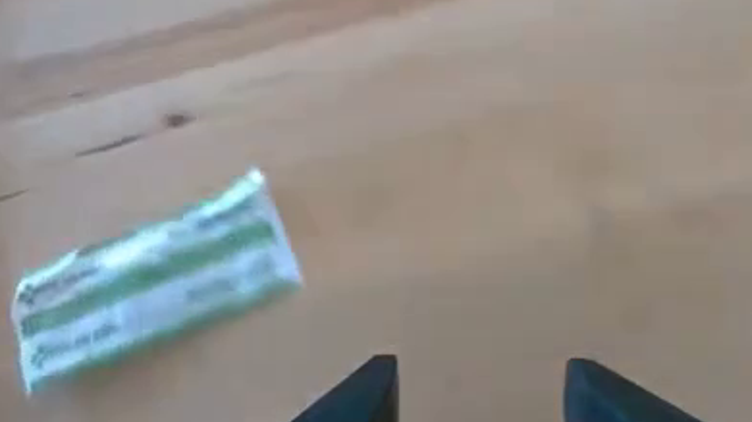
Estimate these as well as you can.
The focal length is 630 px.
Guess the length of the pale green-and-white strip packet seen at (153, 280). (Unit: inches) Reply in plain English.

Tip to tip, the pale green-and-white strip packet seen at (153, 280) measures about 3.7 inches.

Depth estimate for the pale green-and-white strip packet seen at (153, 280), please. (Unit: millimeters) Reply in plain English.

From the viewpoint of this photo, the pale green-and-white strip packet seen at (153, 280) is 199 millimeters away.

